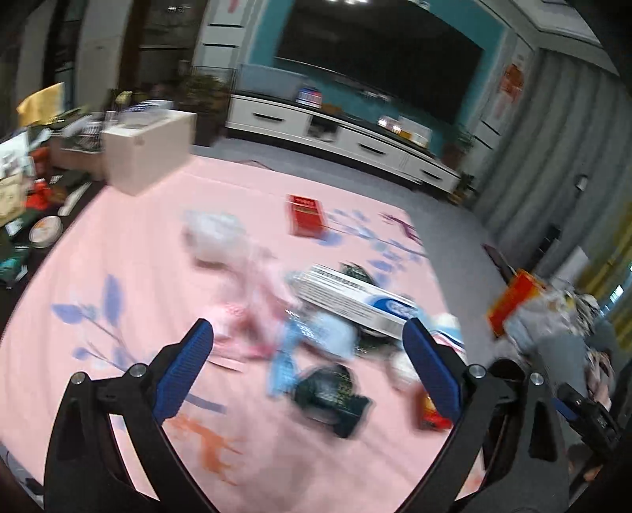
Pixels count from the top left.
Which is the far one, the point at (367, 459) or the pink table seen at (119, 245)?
The pink table seen at (119, 245)
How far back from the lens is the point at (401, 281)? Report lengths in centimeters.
41 centimeters
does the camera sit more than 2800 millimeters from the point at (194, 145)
No
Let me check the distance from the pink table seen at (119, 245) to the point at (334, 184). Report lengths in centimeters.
149 centimeters
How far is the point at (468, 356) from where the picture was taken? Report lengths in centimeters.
85 centimeters
